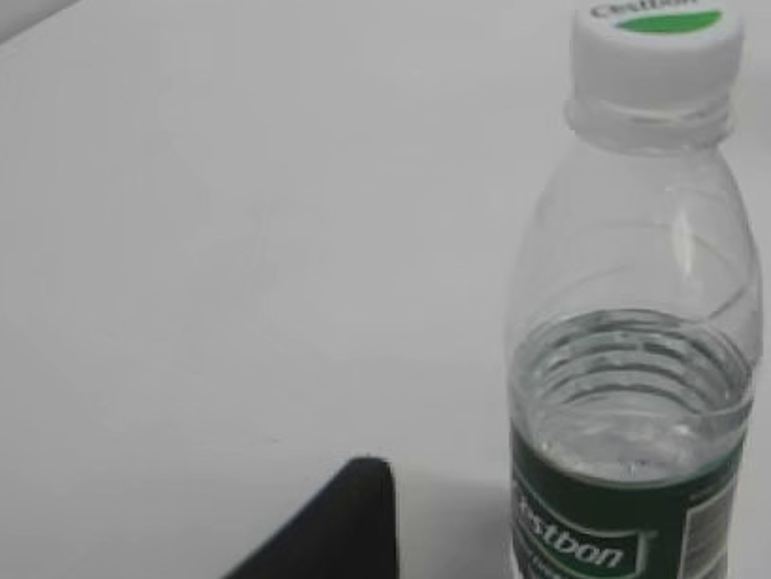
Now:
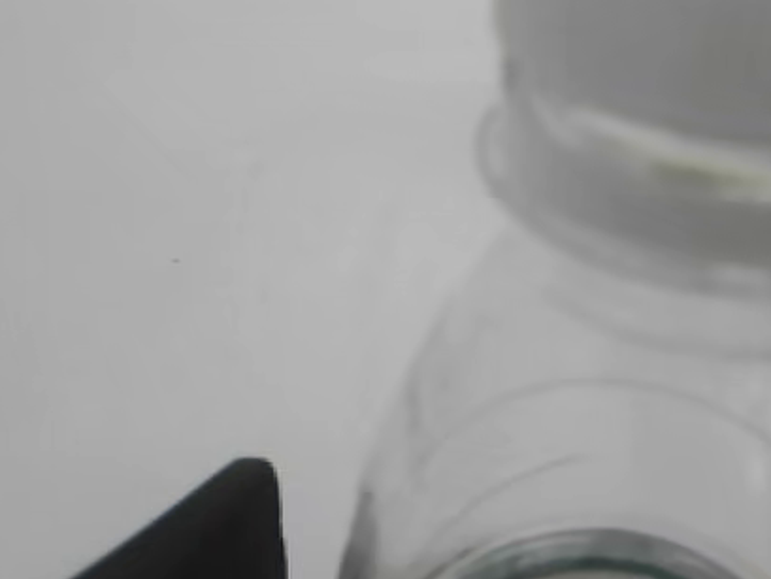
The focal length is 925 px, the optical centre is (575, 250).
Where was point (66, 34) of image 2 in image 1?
[347, 13]
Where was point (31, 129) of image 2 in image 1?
[327, 83]
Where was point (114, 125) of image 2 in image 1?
[381, 83]
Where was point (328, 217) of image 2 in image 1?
[525, 156]
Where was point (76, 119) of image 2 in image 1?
[356, 78]
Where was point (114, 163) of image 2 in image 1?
[381, 110]
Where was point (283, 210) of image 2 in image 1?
[494, 149]
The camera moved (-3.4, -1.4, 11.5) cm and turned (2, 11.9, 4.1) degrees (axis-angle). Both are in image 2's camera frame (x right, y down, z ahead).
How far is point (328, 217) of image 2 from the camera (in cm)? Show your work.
Same point in image 1: (525, 156)
Lens distortion: small
Without the rotation = (525, 156) rotated by (-2, -11.9, -4.1) degrees = (322, 197)
Parallax in y = 197 − 217 = -20 px
Pixels from centre = 197 − 250 = -53 px
Depth = (focal length × move down − pixels from centre × move ahead) / parallax = (925 × (-1.4) − (-53) × 11.5) / (-20) = (-1295 − (-609.5)) / (-20) = -685.5 / (-20) = 34.3 cm
